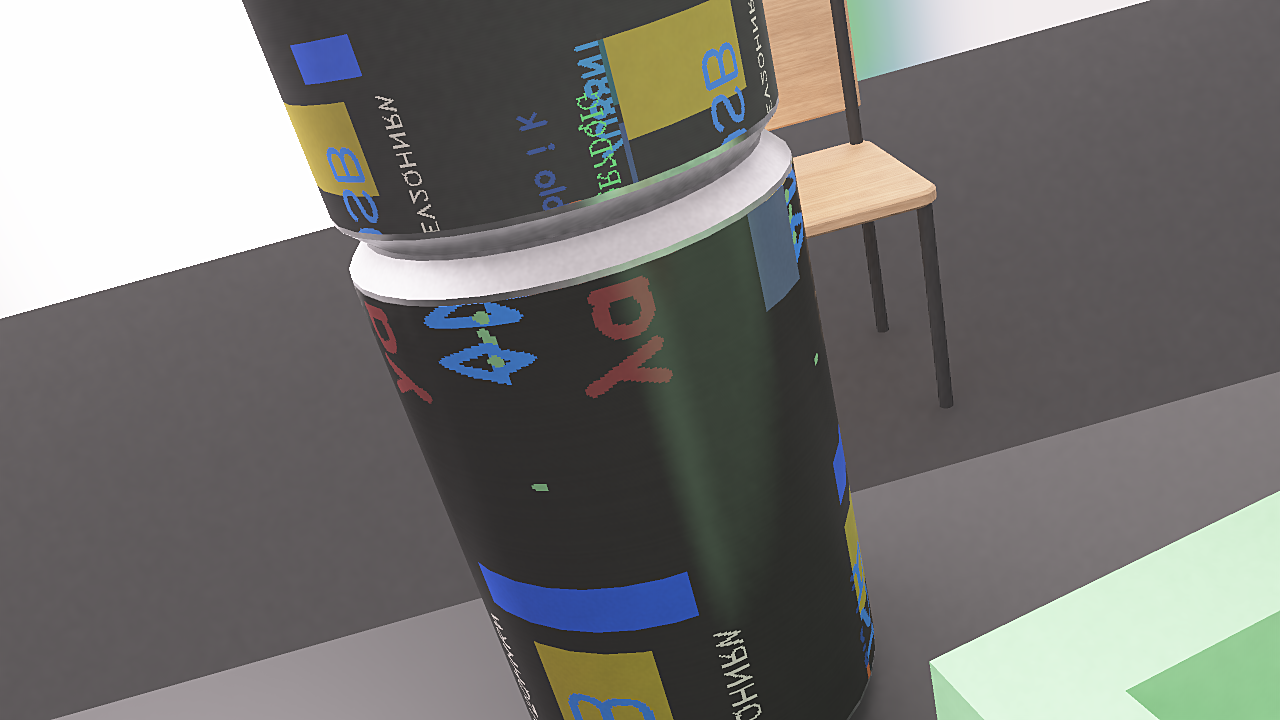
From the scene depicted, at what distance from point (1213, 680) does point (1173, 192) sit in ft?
9.337

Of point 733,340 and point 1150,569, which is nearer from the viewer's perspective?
point 1150,569

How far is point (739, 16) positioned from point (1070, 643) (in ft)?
0.287

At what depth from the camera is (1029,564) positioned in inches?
8.09

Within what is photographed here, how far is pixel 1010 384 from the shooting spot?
191.5 cm

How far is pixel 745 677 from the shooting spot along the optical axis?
0.516ft

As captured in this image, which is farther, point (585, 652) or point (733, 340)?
point (585, 652)

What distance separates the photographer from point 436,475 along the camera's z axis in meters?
0.157

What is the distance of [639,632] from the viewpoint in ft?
0.493

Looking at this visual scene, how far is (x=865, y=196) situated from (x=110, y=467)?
7.098ft

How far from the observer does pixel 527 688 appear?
17.5cm

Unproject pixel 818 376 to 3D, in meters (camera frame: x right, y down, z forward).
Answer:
(0.029, 0.003, 0.155)

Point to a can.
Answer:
(643, 454)

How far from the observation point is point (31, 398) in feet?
10.821

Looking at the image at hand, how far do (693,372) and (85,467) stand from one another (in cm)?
299.2

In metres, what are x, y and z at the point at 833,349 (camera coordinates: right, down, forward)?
(0.455, -0.025, 2.221)

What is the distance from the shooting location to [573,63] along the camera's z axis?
0.375 feet

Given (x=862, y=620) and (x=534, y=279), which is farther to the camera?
(x=862, y=620)
